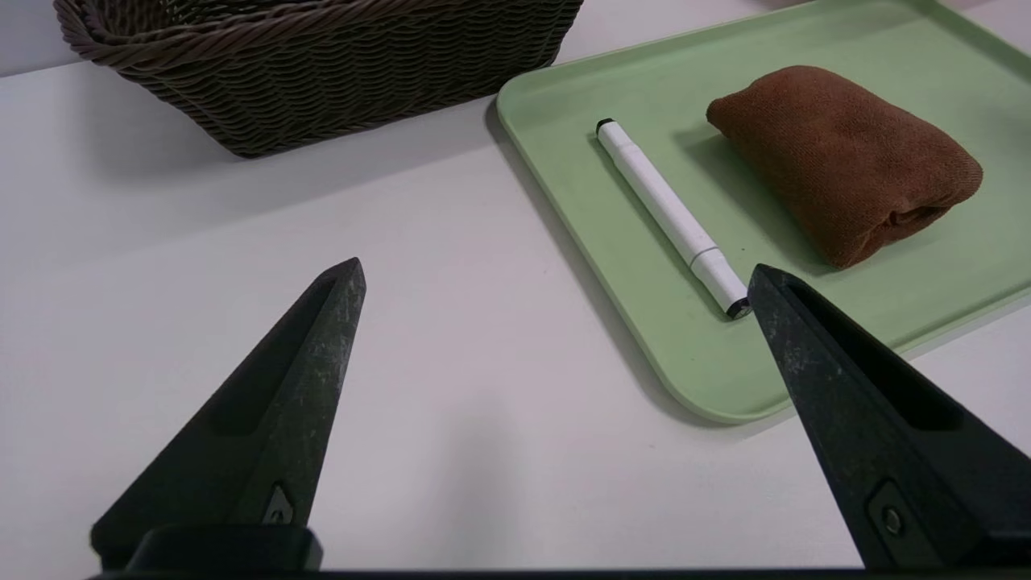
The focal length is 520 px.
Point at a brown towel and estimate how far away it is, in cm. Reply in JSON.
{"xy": [867, 171], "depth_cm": 25.6}
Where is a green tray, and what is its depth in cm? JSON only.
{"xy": [900, 45], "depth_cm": 39.7}
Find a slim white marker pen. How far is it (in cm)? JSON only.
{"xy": [703, 256], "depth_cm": 26.8}
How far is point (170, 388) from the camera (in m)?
0.246
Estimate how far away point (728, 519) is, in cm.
21.4
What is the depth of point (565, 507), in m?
0.217
